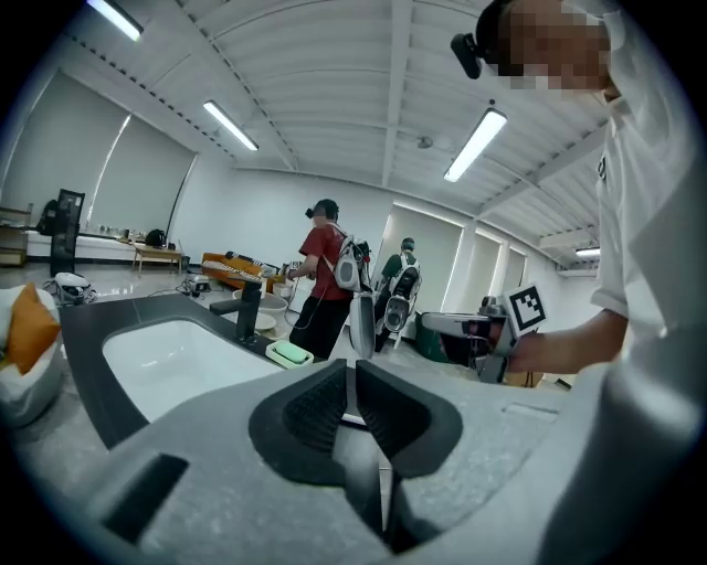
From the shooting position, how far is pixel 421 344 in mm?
2624

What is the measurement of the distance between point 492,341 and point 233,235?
447.3cm

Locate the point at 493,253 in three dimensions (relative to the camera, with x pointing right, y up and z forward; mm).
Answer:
(3033, 548, 2976)

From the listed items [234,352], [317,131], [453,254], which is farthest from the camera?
[453,254]

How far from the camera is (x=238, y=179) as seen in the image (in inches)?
129.70

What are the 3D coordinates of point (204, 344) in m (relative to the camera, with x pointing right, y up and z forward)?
(-0.420, -0.189, 0.361)

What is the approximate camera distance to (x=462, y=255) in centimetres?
298.7

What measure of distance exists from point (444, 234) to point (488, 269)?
4.219 feet

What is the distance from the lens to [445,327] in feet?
0.800

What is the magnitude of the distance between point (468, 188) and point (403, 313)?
2360mm

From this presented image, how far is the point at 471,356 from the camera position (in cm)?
23.1

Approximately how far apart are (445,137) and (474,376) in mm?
3308

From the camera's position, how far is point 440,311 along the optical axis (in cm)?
314.6

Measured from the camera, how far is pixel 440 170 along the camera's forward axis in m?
2.135

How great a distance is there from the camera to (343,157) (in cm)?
257.6

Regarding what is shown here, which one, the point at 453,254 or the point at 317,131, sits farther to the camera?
the point at 453,254

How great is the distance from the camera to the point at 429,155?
6.231 ft

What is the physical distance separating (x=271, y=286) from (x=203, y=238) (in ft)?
8.936

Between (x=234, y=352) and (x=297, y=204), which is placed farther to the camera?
(x=297, y=204)

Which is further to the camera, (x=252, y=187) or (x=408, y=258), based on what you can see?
(x=252, y=187)

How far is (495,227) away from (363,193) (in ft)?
9.463

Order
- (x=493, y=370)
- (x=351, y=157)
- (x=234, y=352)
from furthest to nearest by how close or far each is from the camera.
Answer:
(x=351, y=157)
(x=234, y=352)
(x=493, y=370)

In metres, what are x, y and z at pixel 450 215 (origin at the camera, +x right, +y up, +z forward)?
(1.958, 1.272, 2.982)
